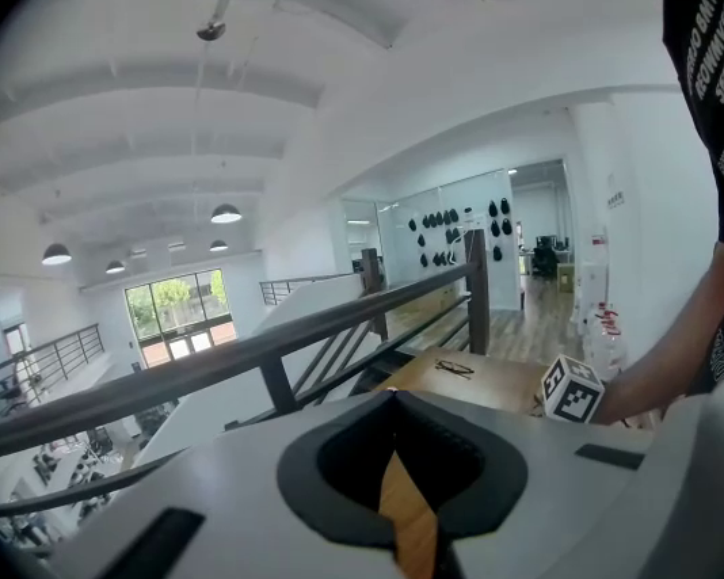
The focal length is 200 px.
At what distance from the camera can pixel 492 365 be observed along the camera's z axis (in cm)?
61.1

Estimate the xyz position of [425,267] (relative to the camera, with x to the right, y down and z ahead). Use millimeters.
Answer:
(1287, -451, 4052)

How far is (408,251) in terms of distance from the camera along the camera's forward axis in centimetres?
425.2

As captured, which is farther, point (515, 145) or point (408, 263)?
point (408, 263)

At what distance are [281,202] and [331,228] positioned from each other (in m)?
1.503

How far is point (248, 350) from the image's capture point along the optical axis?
18.56 inches

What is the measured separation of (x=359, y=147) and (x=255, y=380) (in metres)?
2.672

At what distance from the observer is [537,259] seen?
4.109 metres

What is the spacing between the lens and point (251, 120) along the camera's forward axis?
255.7 centimetres

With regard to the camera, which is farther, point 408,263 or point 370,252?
point 408,263

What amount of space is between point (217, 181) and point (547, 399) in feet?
18.105

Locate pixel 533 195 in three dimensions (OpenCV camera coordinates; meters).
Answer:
(4.283, -2.441, 3.878)

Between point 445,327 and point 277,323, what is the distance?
2284 millimetres

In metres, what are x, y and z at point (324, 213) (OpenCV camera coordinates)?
(-0.634, -1.257, 3.304)

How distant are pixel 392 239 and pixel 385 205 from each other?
758 millimetres

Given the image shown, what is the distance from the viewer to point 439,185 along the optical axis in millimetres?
3336

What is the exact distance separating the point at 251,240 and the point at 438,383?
672.5cm

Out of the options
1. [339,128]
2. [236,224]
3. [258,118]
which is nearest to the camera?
[339,128]

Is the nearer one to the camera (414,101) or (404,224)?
(414,101)

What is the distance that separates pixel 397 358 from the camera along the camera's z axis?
7.508 feet

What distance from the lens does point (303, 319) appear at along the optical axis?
587 millimetres

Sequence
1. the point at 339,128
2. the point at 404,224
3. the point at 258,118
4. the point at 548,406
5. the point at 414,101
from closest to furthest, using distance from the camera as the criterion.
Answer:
the point at 548,406 → the point at 414,101 → the point at 339,128 → the point at 258,118 → the point at 404,224

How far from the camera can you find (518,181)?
3.891 m
